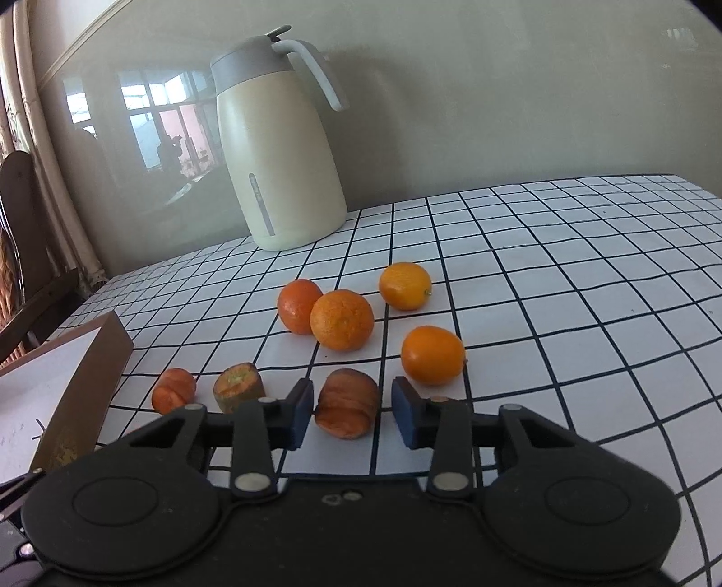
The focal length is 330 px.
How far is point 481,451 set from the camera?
0.419 ft

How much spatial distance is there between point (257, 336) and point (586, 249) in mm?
293

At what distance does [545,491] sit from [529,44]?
547mm

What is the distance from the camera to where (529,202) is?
0.36 m

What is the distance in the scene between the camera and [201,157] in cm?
49.3

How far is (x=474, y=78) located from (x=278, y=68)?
27.1cm

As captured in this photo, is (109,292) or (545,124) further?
(109,292)

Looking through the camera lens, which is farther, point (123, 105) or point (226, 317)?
point (123, 105)

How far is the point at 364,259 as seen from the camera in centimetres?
33.3

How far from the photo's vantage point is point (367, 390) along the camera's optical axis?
0.14 meters

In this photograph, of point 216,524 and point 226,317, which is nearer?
point 216,524

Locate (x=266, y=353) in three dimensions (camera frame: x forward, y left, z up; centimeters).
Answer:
(24.0, 6.4, -3.5)

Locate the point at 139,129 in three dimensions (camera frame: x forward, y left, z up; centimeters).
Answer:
(47.0, 39.8, 32.7)

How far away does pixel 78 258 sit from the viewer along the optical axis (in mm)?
587

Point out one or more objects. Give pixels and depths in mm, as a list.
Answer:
- checked tablecloth (564,294): 205 mm
- carrot chunk (348,402): 134 mm

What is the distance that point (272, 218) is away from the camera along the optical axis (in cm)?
38.3

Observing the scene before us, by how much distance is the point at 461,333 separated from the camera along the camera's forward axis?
20.4 centimetres

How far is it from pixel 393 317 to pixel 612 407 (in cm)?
15.6
